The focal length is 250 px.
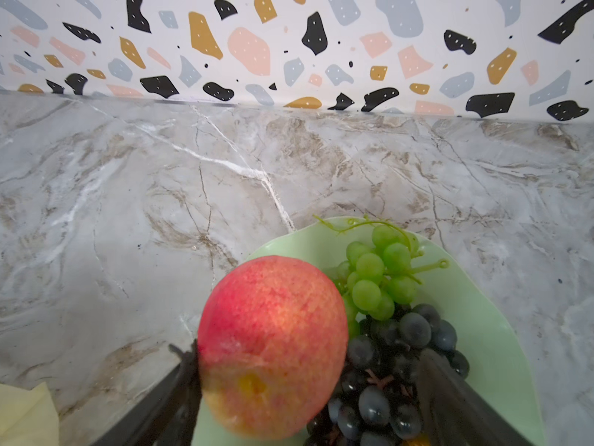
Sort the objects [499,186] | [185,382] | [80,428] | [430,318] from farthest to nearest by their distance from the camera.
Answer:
[499,186]
[80,428]
[430,318]
[185,382]

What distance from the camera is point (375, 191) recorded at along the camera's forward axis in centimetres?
29.1

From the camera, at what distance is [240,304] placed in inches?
3.50

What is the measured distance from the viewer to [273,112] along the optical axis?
1.197ft

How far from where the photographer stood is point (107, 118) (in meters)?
0.396

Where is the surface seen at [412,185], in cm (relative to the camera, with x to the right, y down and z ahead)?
(13.8, -4.2, 28.9)

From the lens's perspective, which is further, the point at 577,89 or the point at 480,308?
the point at 577,89

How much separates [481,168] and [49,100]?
25.57 inches

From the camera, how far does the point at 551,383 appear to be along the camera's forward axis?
194 mm

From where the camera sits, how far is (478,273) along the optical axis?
0.238m

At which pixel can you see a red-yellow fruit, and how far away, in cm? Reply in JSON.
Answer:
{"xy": [273, 344], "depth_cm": 8.3}

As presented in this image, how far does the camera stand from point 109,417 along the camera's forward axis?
8.83 inches

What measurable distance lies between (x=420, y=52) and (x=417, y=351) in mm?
312

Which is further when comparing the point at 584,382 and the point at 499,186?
the point at 499,186

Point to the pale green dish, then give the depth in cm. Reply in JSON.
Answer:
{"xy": [481, 309], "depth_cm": 17.0}

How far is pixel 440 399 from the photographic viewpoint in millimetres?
77

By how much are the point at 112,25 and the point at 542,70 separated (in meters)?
0.547

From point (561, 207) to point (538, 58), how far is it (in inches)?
6.40

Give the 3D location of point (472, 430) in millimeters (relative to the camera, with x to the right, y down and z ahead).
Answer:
(46, 50, 62)
